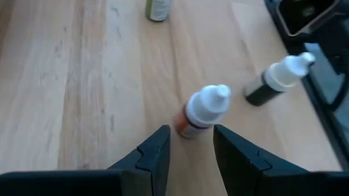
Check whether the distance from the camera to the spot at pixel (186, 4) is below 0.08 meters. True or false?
false
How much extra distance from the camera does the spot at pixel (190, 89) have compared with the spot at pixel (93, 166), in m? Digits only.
0.036
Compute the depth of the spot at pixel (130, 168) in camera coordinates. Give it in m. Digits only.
0.059
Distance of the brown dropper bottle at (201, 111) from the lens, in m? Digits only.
0.087
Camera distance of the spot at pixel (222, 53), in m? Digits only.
0.158
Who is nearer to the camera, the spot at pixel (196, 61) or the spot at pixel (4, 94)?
spot at pixel (4, 94)
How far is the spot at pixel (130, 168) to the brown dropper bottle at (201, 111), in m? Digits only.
0.042
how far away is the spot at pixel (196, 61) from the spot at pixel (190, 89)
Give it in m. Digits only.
0.027
